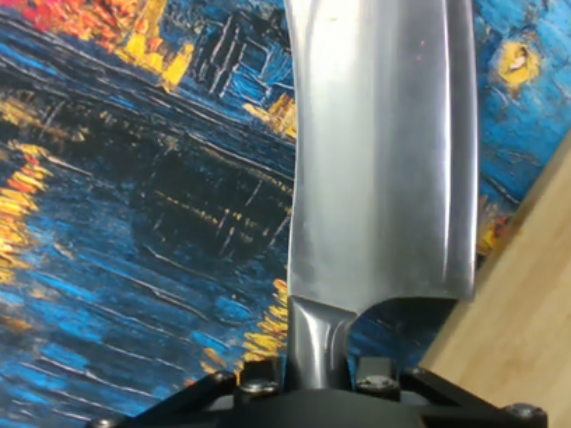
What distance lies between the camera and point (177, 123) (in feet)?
0.952

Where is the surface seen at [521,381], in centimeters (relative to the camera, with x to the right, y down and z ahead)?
(13.7, 9.7, 36.4)

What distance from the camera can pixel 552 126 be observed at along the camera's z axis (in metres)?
0.327

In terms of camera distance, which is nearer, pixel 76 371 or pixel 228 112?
pixel 228 112

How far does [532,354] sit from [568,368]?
0.095 feet

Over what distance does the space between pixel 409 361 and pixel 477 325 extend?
0.148 ft

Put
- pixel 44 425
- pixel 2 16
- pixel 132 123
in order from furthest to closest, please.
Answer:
pixel 44 425
pixel 132 123
pixel 2 16

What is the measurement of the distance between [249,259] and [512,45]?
0.169 meters

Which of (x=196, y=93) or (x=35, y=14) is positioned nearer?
(x=35, y=14)

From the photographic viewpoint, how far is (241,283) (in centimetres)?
32.3

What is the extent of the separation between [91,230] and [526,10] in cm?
23.3

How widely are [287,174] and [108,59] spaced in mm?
96

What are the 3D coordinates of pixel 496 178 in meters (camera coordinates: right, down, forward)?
(0.112, -0.019, 0.330)

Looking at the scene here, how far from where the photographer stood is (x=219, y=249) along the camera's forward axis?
31.4cm

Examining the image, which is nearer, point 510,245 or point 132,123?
point 132,123

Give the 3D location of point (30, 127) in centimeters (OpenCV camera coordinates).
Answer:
(-10.8, -3.7, 27.7)

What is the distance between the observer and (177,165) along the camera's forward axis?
0.970ft

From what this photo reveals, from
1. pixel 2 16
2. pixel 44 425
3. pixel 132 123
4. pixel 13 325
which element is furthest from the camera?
pixel 44 425

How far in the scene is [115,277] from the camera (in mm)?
310

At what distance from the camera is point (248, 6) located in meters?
0.277

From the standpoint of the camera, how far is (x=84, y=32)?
26.8 centimetres

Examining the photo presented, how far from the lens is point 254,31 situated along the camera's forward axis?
28.1 cm

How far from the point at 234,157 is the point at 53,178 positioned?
0.079 m
